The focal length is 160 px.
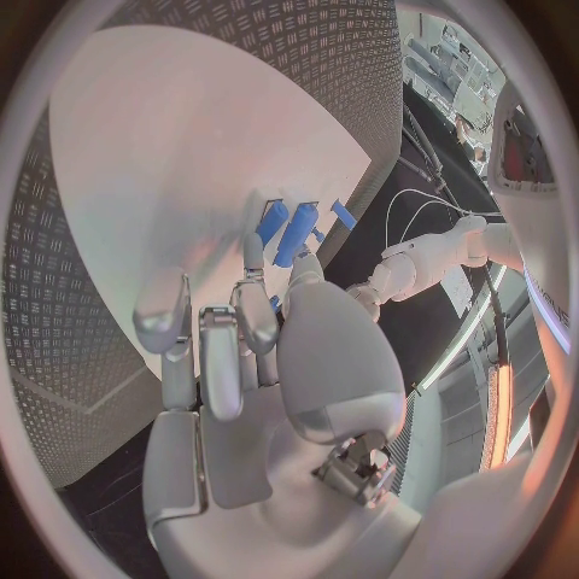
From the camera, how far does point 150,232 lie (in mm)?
67

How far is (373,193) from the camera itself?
523 millimetres

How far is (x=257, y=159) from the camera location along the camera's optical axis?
9.2cm

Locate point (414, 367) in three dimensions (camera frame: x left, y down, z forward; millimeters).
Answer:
(-921, 444, 882)

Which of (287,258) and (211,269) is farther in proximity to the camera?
(287,258)

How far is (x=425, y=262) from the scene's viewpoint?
0.989 feet

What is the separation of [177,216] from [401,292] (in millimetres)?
420

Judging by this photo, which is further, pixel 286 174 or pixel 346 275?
pixel 346 275

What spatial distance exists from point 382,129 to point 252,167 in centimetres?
27.0

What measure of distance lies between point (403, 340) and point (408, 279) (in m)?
0.842

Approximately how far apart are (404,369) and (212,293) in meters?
1.274

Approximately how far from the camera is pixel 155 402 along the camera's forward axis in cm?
20.2

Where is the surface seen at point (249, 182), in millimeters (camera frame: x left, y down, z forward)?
(24, -57, 100)

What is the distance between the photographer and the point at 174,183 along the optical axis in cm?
6.3

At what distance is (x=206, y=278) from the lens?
0.130 m

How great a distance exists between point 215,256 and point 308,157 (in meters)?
0.106

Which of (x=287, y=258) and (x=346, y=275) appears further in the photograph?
(x=346, y=275)

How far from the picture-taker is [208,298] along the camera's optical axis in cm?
15.1

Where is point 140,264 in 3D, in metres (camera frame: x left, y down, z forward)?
(0.083, -0.011, 0.072)

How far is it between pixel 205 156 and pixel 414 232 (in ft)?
2.809

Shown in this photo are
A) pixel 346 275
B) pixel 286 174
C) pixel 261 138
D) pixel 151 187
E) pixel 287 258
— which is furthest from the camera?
pixel 346 275

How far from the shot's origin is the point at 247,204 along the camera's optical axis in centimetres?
11.2

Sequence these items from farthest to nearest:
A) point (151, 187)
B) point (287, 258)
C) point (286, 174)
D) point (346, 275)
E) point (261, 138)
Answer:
point (346, 275), point (287, 258), point (286, 174), point (261, 138), point (151, 187)
